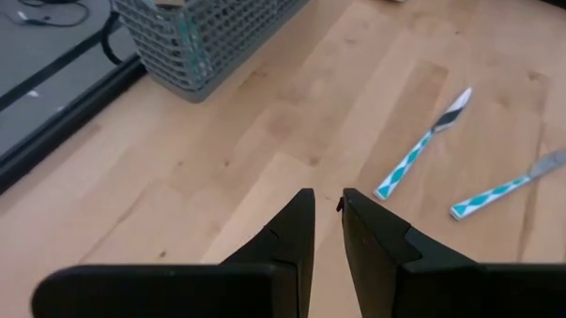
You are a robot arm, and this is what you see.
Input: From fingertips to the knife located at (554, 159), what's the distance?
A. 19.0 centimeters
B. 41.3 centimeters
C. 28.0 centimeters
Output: B. 41.3 centimeters
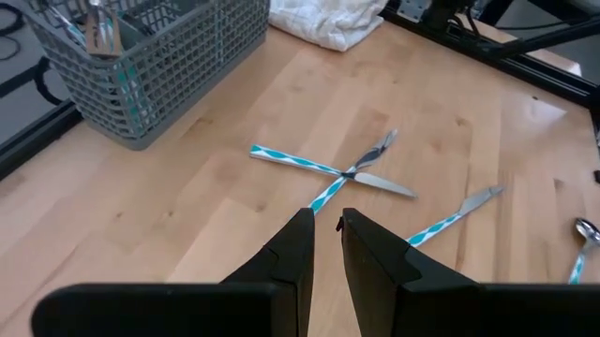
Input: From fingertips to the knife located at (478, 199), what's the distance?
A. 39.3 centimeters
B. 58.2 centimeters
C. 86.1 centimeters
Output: A. 39.3 centimeters
